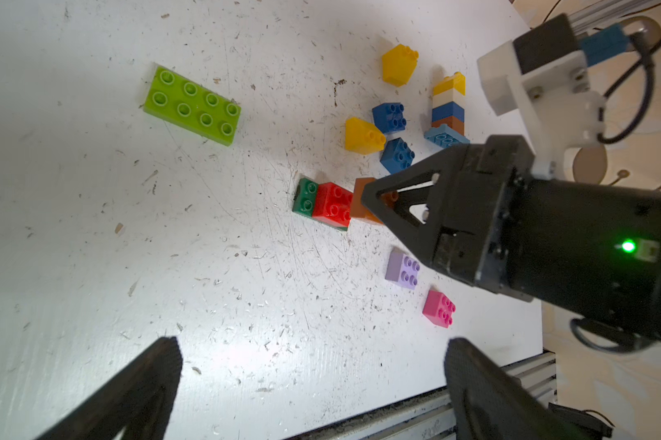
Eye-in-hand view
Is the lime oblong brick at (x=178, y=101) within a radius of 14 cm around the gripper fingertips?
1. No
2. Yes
1. No
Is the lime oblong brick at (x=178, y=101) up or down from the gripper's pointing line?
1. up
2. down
1. up
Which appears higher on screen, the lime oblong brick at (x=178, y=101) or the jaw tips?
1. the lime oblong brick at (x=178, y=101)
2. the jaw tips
1. the lime oblong brick at (x=178, y=101)
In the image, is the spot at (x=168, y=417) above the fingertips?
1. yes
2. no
2. no
